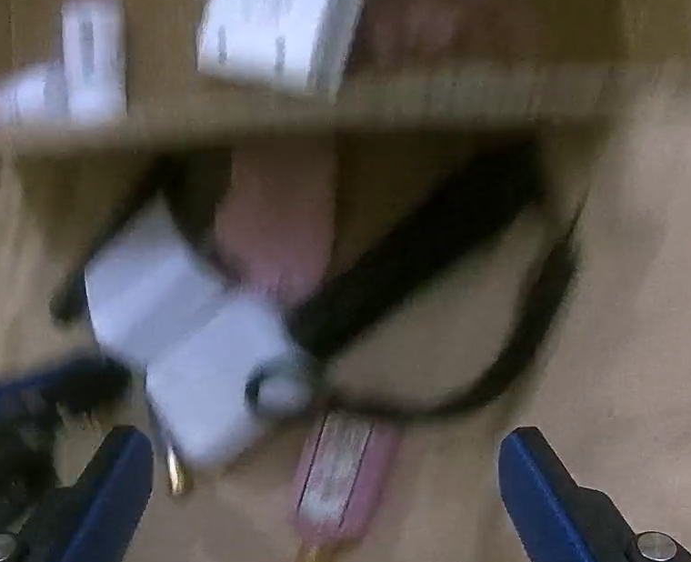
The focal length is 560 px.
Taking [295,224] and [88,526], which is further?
[295,224]

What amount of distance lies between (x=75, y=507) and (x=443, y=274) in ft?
0.38

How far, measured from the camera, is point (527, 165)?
0.496ft

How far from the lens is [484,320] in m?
0.15

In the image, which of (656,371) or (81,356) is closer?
(656,371)

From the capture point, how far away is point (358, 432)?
0.528ft

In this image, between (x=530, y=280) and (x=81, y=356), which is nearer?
(x=530, y=280)

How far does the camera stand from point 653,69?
5.47 inches

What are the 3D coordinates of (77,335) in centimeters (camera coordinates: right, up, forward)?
(-10.8, -2.2, 20.7)

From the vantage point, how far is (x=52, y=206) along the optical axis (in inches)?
8.62

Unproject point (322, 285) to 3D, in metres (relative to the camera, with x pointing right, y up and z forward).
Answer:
(-0.007, -0.001, 0.172)

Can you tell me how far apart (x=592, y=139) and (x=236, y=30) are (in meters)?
0.11

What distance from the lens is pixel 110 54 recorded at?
194 millimetres

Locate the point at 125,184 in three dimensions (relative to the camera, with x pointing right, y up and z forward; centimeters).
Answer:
(-8.5, 3.8, 20.4)

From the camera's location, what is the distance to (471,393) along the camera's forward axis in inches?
6.02

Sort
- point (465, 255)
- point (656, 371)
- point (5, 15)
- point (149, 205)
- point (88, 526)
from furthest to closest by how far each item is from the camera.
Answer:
point (5, 15), point (149, 205), point (465, 255), point (656, 371), point (88, 526)

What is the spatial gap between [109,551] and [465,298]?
0.369 ft

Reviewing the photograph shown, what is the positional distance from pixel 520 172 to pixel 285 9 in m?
0.08

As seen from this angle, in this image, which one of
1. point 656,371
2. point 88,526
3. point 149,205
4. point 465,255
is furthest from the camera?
point 149,205

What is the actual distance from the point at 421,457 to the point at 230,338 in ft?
0.22

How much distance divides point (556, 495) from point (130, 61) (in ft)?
0.70

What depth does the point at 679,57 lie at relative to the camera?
0.14 metres

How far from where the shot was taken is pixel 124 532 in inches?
3.66
